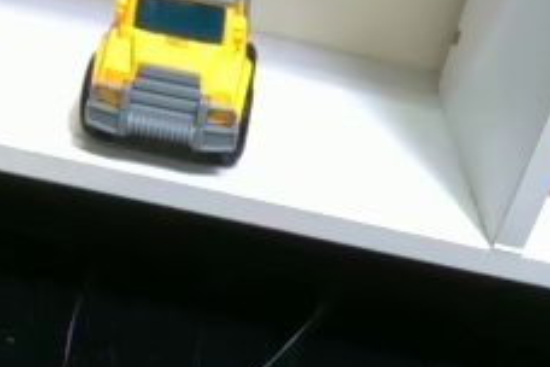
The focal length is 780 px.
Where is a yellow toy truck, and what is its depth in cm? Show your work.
Position in the image: (172, 66)
Endpoints: (114, 25), (253, 57)
Span in the image = √((253 - 114)² + (57 - 25)²) = 143 px
Actual span ≈ 5.2 cm
Distance = focal length × actual span / span in the image = 780 × 5.2 / 143 = 28.4 cm
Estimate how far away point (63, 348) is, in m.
0.340
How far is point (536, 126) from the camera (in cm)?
28.1
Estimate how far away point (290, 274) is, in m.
0.421
